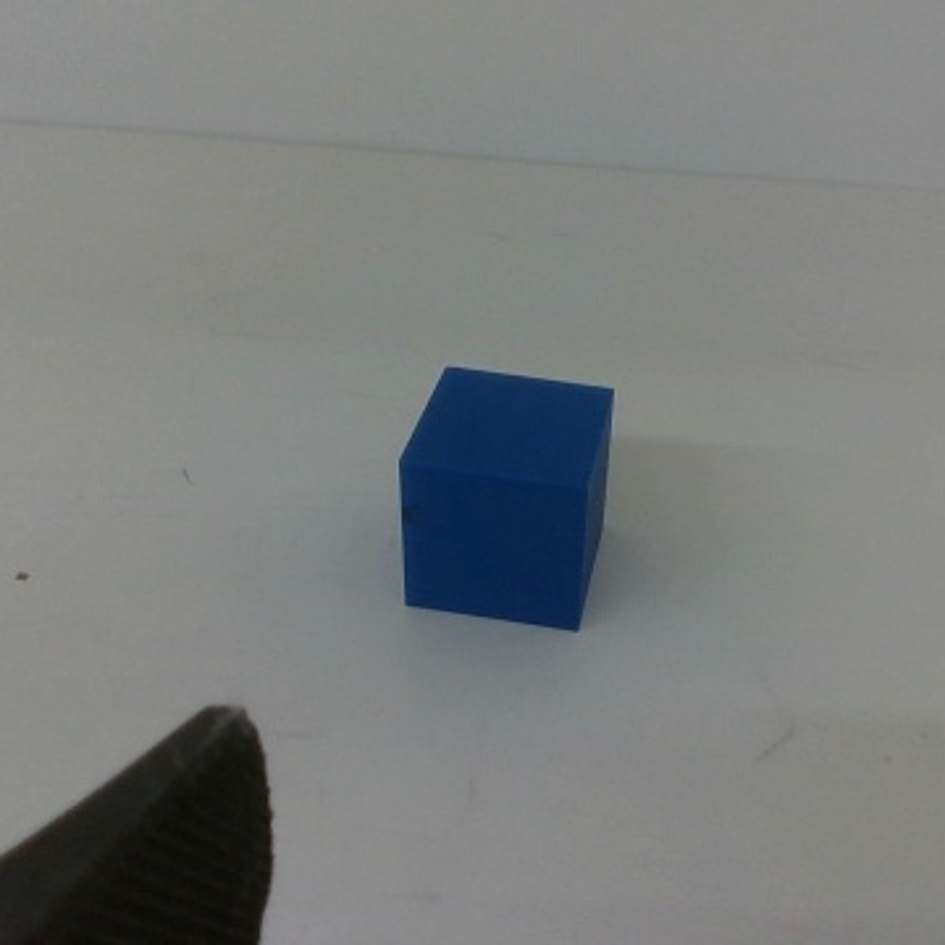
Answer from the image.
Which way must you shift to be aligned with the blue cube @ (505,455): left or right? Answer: Easy: left.
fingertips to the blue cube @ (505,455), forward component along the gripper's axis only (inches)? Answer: Still 7.4 in.
